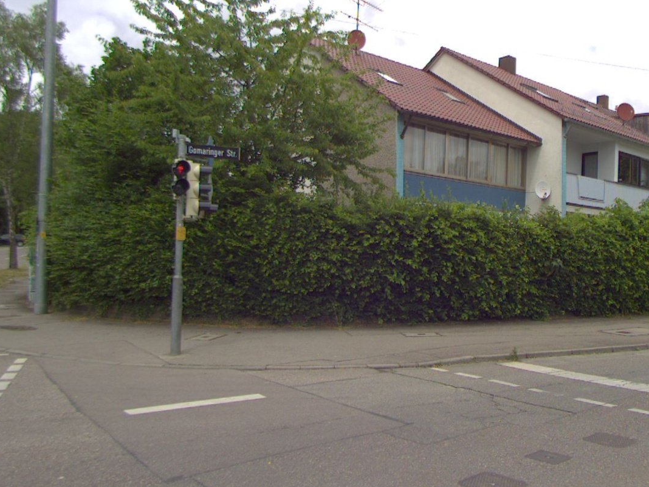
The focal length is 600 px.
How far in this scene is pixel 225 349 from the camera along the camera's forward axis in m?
10.0

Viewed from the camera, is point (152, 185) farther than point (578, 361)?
Yes

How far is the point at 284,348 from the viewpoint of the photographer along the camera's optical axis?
10.1m

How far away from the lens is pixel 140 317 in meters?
14.3

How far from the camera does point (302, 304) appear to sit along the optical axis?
13456 millimetres

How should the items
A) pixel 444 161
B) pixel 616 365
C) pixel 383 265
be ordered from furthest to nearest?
1. pixel 444 161
2. pixel 383 265
3. pixel 616 365

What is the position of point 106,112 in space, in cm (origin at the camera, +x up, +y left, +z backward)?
(304, 523, -1527)

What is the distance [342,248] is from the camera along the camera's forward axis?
12877 millimetres

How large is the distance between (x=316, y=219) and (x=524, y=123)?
13.3m

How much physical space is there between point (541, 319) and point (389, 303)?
370 centimetres

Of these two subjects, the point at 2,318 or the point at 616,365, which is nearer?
the point at 616,365

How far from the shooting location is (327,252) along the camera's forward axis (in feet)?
41.7

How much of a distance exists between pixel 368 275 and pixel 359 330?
145cm

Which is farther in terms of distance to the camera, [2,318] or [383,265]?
[2,318]

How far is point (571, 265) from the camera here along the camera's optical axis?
14.3m

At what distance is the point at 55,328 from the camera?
1284 cm

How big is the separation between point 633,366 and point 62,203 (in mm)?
13454

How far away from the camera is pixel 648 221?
15211mm

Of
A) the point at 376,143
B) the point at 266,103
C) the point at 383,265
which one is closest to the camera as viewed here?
the point at 383,265

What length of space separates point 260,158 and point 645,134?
2191 cm

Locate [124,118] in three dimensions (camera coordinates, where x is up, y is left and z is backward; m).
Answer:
(2.70, 4.45, -14.12)

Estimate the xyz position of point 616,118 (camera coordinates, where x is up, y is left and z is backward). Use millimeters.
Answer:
(5934, -14451, -28227)

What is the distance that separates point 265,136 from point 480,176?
10.3 m
